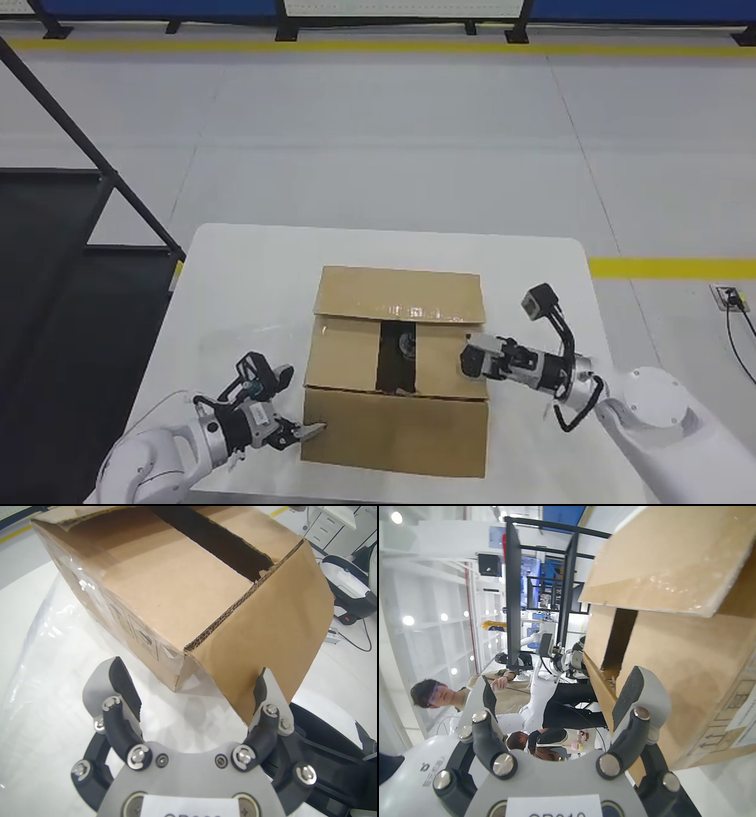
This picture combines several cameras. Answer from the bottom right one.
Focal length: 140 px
What's the distance from my viewpoint to the cardboard box @ column 688, row 671 in millimeters? Just the number. 105
the camera and the spot at column 641, row 706 less than 180 millimeters apart? yes
Can you estimate how far the spot at column 555, row 681 is from the cardboard box @ column 688, row 671 in millimeters? Just the number. 498
The spot at column 595, row 786 — depth in millimeters? Just the number. 51
Give an estimate of the distance between the spot at column 594, row 806 and the spot at column 641, row 706. Answer in millimeters. Just the number. 52
What's the distance from my viewpoint to the spot at column 512, row 761 in millimeters? Just the number. 54
